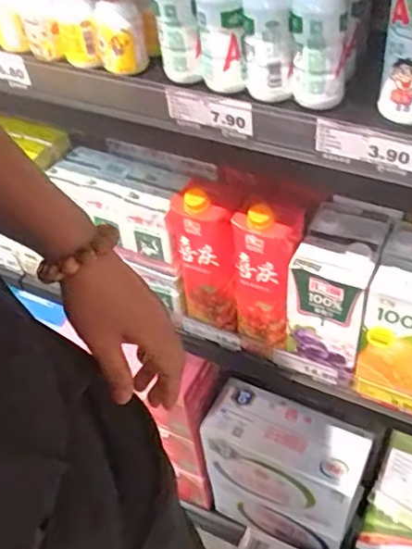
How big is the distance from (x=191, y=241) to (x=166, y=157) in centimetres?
18.3

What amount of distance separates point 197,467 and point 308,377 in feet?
1.32

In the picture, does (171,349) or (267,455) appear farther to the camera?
(267,455)

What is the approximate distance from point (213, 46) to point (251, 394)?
0.59m

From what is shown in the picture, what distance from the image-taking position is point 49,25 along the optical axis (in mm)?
642

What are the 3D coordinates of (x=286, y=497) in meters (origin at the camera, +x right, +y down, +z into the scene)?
(0.137, 0.378, 0.950)

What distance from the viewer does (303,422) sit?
0.91 m

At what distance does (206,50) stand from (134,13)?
93mm

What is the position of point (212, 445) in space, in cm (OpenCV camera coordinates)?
(1.2, 28.8, 95.3)

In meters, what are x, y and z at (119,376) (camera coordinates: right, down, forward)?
(-0.070, 0.084, 0.477)

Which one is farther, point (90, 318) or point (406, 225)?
point (406, 225)

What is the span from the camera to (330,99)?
54.1 cm

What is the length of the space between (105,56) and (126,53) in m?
0.03

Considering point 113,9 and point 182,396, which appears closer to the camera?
point 113,9

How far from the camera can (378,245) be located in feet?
2.10

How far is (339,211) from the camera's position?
26.81 inches

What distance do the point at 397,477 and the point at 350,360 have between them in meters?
0.33

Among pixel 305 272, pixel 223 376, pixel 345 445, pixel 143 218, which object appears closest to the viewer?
pixel 305 272

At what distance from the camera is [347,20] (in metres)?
0.51

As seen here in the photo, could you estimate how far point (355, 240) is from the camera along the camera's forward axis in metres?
0.65

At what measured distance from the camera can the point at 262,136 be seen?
533 mm

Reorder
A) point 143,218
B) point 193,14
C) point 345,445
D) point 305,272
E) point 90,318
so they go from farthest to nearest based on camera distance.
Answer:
point 345,445 > point 143,218 > point 305,272 > point 193,14 > point 90,318

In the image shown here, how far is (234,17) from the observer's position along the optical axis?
53.5 cm
